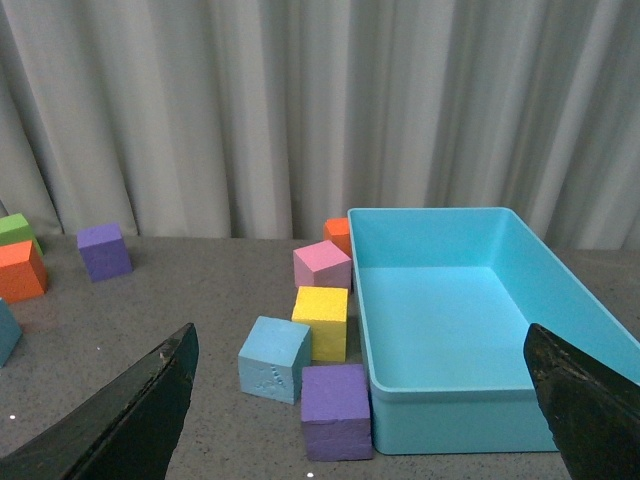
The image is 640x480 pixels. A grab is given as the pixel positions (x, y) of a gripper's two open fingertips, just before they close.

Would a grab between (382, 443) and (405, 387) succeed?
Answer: Yes

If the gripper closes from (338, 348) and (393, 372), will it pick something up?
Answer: Yes

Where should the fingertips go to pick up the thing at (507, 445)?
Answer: [[343, 357], [391, 386]]

